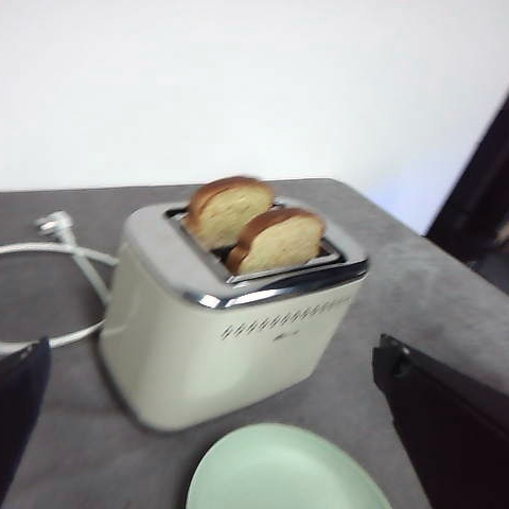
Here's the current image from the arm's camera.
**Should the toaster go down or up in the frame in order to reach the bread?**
Up

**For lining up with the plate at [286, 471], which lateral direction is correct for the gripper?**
Right

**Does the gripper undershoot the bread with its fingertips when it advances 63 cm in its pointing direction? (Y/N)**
N

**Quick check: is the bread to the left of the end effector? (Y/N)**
N

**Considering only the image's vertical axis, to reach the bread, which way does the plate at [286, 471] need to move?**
Up

